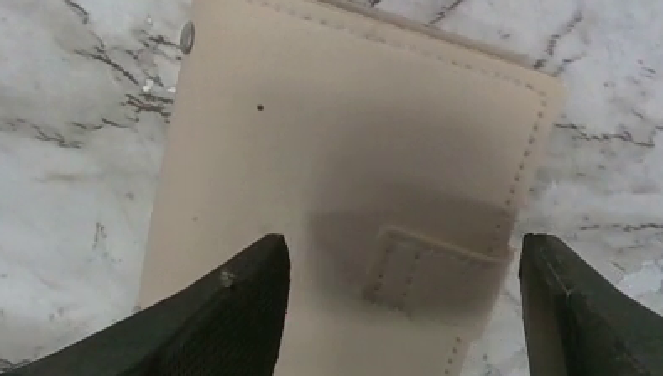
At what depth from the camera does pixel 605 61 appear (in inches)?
6.10

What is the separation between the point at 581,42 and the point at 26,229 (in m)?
0.144

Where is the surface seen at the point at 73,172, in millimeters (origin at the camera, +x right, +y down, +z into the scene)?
(-62, -4, 188)

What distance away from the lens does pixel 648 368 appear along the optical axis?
77 millimetres

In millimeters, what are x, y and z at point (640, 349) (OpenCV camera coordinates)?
(37, 19, 83)

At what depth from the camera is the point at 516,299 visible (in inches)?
7.15

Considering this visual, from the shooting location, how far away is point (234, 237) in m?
0.171

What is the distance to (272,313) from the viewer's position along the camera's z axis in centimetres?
13.6

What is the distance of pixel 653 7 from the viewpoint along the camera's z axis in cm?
14.9

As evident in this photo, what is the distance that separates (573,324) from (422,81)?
0.228 feet

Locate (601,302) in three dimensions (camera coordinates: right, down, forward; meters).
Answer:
(0.038, 0.016, 0.100)

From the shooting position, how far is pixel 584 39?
0.505 ft

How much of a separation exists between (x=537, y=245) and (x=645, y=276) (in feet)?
0.179

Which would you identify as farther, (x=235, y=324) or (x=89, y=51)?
(x=89, y=51)

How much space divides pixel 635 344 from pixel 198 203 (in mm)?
108

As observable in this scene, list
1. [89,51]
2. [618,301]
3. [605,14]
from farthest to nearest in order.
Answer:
1. [89,51]
2. [605,14]
3. [618,301]

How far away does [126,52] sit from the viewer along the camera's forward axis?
17.3 centimetres

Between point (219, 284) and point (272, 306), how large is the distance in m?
0.022

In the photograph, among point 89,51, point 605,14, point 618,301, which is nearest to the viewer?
point 618,301

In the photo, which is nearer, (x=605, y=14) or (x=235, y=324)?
(x=235, y=324)

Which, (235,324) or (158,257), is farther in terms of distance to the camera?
(158,257)

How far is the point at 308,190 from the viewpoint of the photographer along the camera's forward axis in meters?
0.164
